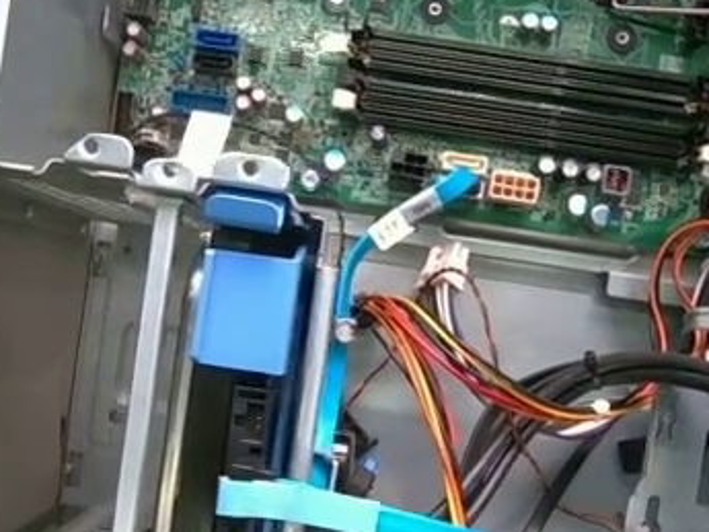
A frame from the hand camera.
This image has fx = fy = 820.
Estimate how far the spot at pixel (699, 296) lies from the spot at pixel (311, 249) in the physical scene.
Answer:
18.6 centimeters
The spot at pixel (611, 280) vs the spot at pixel (280, 463), which is nearer the lens?
Answer:
the spot at pixel (280, 463)
Please determine whether the spot at pixel (58, 434) is closer to the camera than the spot at pixel (311, 249). Reply YES or NO.
Answer:
NO
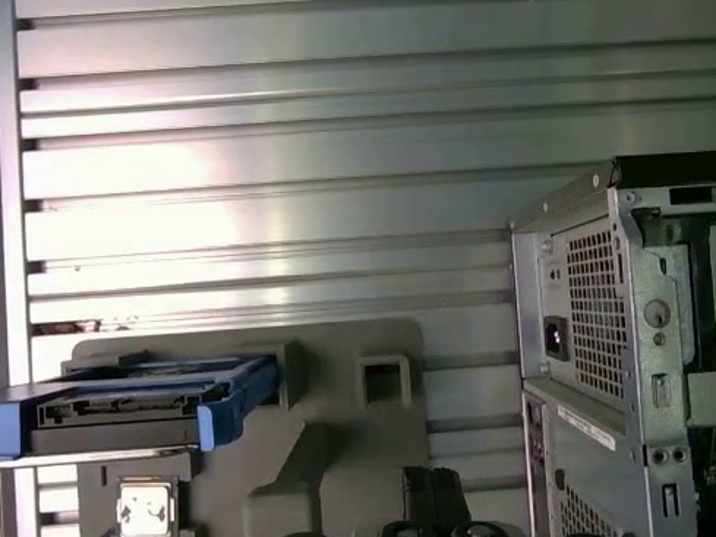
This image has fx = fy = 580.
Estimate how far the spot at pixel (447, 73) lies from the disk at (116, 410) in the physical scene.
Answer:
28.3 centimeters
The spot at pixel (715, 269) vs the spot at pixel (687, 87), which is nearer the lens?
Answer:
the spot at pixel (715, 269)
Please determine whether the spot at pixel (423, 534) is closer to the camera than the disk at (116, 410). Reply YES or NO.
Answer:
YES
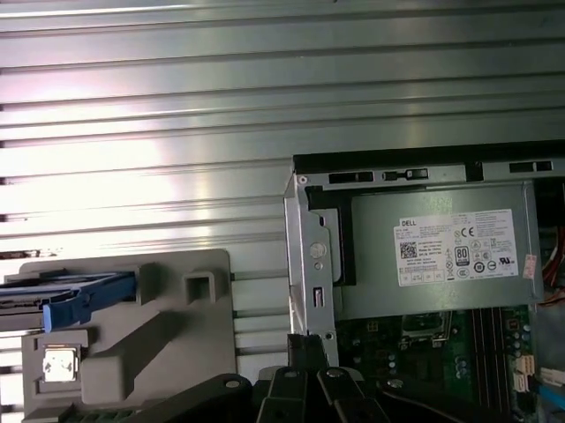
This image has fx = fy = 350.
Estimate how far the spot at pixel (131, 323) lies from the disk at (67, 294) in the physical scene.
Answer:
14.2 centimeters
The disk at (67, 294) vs the spot at pixel (103, 107), which is nearer the lens?
Answer:
the disk at (67, 294)
Please determine whether the power supply label at (455, 247) is closer to the camera than the spot at pixel (115, 217). Reply YES or NO.
Answer:
YES
